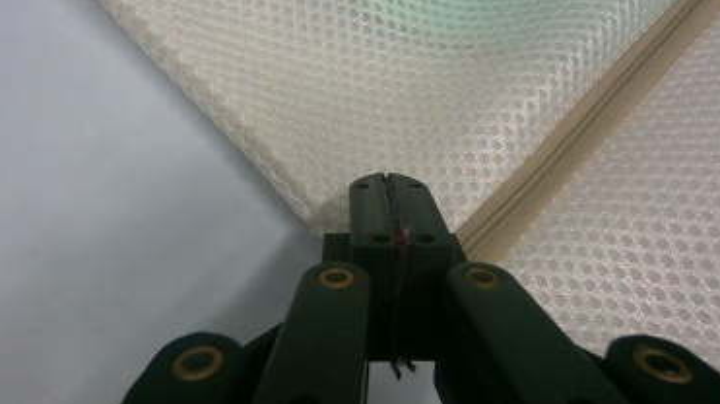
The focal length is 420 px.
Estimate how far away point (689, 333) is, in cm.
9.9
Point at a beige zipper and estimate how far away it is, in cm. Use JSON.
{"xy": [495, 226], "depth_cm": 10.5}
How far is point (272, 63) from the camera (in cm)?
11.3
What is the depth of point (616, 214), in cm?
11.1
